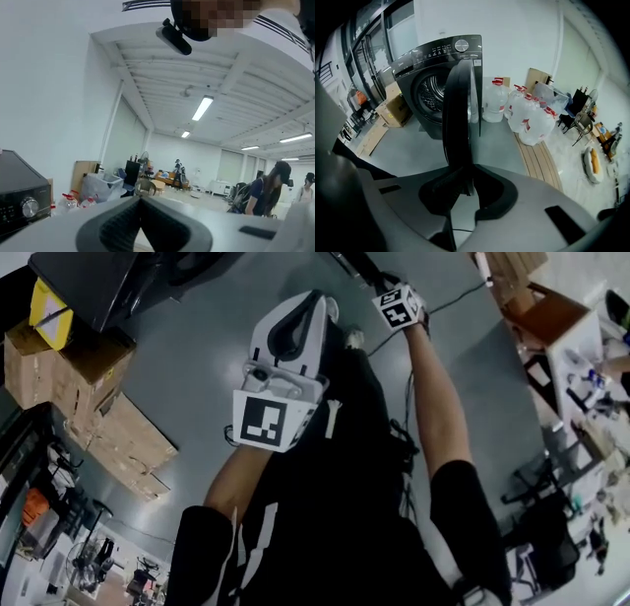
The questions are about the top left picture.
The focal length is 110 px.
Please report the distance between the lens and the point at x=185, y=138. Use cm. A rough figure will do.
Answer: 610 cm
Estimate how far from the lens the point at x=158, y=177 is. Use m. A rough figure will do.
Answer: 5.04 m
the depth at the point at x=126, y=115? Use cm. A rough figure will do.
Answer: 307 cm
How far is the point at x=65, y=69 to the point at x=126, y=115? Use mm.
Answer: 2175 mm
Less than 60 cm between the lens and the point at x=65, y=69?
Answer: no
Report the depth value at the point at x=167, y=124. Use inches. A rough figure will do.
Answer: 203 in
